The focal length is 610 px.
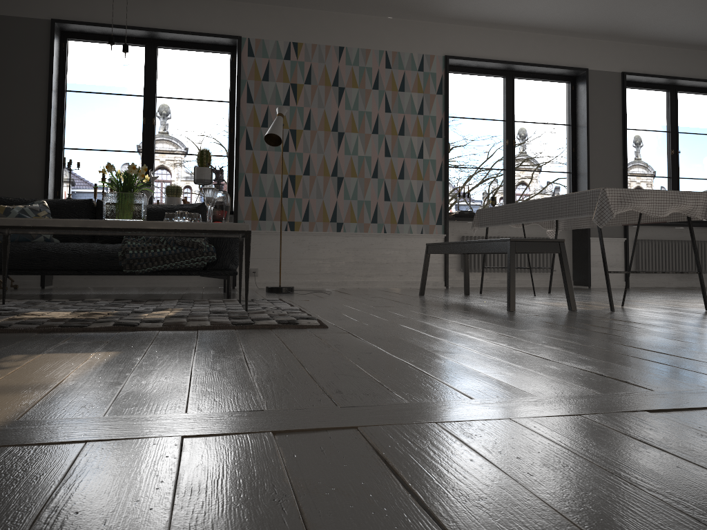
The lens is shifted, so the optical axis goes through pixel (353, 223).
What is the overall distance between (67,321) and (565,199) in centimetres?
322

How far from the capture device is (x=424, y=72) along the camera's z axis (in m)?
6.86

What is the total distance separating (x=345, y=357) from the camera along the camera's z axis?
6.39 ft

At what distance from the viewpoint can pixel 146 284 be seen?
20.7 ft

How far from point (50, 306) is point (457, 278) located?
466 centimetres

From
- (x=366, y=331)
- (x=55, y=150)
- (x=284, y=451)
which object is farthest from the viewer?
(x=55, y=150)

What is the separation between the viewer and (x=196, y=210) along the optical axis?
5148mm

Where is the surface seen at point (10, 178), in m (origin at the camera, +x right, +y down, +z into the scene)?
(-3.27, -0.43, 5.82)

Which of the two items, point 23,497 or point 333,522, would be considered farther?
point 23,497

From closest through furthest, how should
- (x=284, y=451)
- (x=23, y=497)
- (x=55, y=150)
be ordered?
(x=23, y=497) < (x=284, y=451) < (x=55, y=150)

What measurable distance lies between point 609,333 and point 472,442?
72.6 inches

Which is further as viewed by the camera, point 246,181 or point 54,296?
point 246,181

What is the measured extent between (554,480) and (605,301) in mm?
4229

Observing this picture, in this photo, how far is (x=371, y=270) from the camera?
21.6ft

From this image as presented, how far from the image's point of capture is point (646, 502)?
81 cm

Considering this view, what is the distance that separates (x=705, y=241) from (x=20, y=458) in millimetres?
8521

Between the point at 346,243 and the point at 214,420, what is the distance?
5.37 meters

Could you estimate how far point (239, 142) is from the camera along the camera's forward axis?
634 cm

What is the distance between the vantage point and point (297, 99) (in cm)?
651

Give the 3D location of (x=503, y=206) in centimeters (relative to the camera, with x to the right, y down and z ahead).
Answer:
(127, -14, 516)

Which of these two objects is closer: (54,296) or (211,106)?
(54,296)

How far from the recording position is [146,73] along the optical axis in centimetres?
635

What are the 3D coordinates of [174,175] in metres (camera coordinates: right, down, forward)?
(-10.58, -2.81, 36.06)
